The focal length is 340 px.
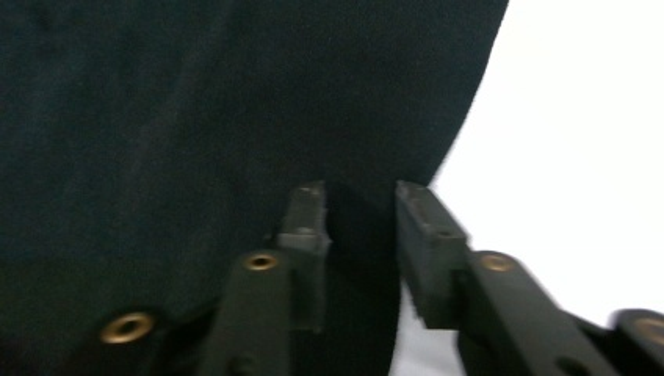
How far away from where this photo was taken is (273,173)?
10.5 centimetres

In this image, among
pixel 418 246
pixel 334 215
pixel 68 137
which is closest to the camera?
pixel 418 246

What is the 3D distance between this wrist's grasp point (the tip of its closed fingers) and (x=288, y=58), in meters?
0.054

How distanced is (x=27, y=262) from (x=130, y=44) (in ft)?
0.276

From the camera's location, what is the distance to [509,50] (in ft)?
0.385

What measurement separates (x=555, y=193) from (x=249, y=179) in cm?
9.7

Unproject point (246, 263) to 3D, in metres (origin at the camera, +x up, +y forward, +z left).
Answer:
(-0.015, 0.069, 0.017)

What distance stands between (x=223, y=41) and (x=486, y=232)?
10.9 centimetres

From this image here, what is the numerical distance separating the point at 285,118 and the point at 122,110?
6.1cm

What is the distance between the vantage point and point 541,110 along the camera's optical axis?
0.371 feet

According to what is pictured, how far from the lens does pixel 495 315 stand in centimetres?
5.5

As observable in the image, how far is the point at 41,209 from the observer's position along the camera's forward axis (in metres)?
0.113

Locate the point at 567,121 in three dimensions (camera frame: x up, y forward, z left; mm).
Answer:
(22, 111, -78)

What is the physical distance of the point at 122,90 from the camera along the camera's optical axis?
0.406ft

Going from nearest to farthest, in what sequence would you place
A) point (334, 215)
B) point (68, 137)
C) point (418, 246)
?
point (418, 246) < point (334, 215) < point (68, 137)

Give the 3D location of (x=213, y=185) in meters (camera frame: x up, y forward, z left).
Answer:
(0.001, 0.106, 0.037)

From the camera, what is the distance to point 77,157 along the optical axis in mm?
116

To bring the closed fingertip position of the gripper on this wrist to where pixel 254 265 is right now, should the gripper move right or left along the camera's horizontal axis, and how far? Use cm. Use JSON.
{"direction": "left", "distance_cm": 2.5}

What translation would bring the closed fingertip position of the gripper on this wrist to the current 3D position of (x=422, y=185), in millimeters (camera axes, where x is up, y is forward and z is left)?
(7, -16, -17)

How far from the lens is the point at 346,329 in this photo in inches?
3.49

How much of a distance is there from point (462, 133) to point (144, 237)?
0.105 metres

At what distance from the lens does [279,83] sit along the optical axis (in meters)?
0.111

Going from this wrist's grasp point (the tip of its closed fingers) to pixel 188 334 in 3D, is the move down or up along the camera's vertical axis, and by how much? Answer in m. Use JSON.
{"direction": "down", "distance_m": 0.020}

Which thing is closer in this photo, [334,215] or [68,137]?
[334,215]

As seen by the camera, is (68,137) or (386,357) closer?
(386,357)

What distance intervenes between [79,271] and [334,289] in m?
0.082
